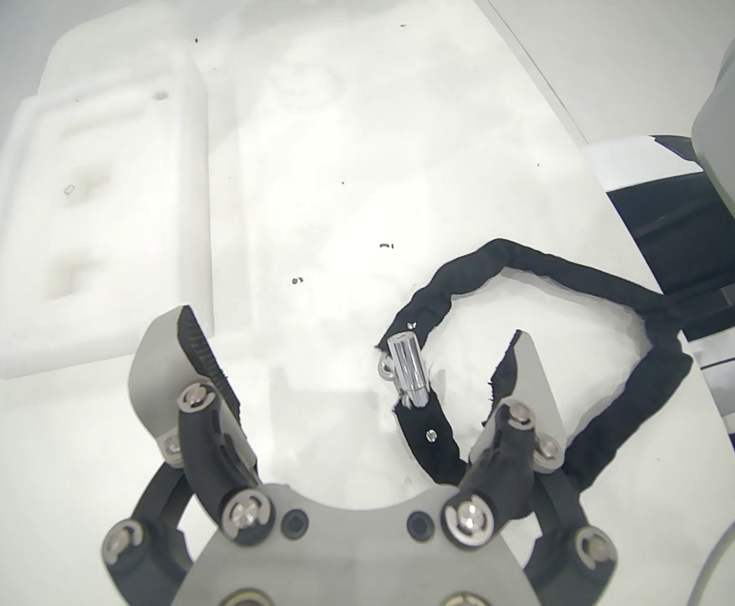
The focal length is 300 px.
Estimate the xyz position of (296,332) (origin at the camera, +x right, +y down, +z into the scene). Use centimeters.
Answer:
(-5.5, 2.3, 22.9)

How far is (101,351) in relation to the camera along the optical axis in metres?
0.206

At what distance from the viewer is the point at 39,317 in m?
0.203

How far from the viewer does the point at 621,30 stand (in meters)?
1.303

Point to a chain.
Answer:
(655, 380)

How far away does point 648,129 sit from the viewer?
1.110m

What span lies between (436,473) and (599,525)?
11.2 centimetres

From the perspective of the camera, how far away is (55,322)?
19.9 centimetres

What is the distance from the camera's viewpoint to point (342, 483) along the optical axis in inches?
7.48

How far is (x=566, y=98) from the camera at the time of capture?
1149 millimetres

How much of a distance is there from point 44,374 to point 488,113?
0.468m

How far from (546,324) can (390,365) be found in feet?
0.405

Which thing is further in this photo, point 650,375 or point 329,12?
point 329,12

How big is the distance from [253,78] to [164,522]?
1.365 feet

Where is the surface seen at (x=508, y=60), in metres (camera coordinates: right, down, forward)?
(0.158, -0.272, 0.330)

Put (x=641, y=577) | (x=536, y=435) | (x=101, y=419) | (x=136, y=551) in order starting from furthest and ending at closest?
1. (x=101, y=419)
2. (x=641, y=577)
3. (x=536, y=435)
4. (x=136, y=551)

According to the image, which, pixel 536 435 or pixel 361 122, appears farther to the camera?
pixel 361 122

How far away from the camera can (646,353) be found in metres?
0.212
